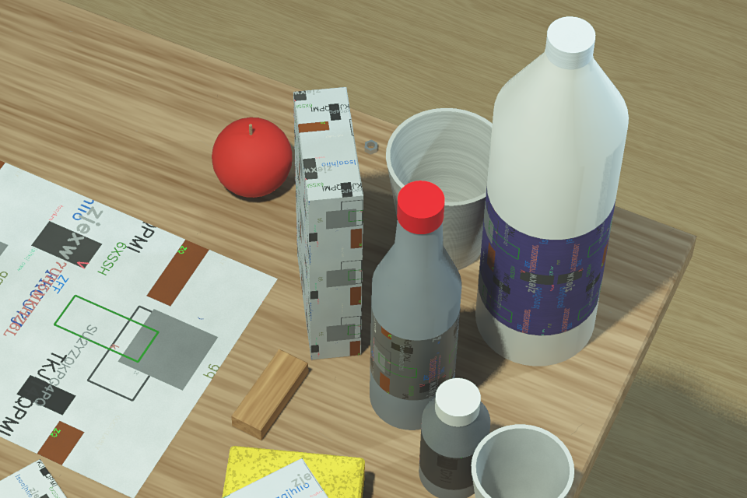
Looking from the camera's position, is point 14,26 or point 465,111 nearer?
point 465,111

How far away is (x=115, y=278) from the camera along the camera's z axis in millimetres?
1646

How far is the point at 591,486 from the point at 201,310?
3.530 feet

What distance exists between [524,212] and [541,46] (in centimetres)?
157.1

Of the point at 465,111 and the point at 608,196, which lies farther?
the point at 465,111

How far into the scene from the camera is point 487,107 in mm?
2945

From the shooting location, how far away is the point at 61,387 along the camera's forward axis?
158.8cm

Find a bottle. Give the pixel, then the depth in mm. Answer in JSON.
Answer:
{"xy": [550, 201], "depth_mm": 1446}

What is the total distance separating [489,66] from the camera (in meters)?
2.988

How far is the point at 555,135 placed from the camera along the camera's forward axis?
140.7 cm

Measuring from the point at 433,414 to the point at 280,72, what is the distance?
60.65 inches

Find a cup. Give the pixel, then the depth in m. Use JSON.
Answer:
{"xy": [450, 165], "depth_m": 1.654}

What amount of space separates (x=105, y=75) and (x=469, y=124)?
320mm

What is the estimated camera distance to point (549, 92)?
1.397 meters

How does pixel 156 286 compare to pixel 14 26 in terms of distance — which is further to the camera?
pixel 14 26

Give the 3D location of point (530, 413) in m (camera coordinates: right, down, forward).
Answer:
(0.112, 0.117, 1.581)

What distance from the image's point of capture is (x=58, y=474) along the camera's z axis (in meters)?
1.547

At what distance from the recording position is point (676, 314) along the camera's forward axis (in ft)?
9.033

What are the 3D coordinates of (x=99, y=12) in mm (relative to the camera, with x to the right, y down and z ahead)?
(-376, -323, 3035)
